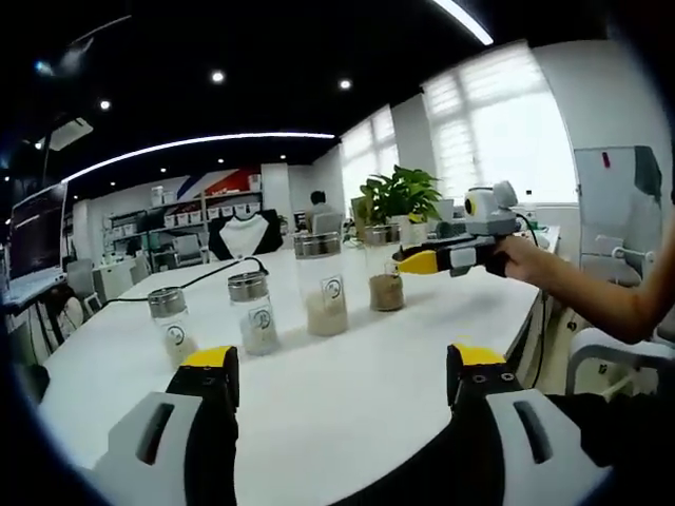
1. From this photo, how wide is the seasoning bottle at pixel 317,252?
50 mm.
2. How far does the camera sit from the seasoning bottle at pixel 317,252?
244 mm.
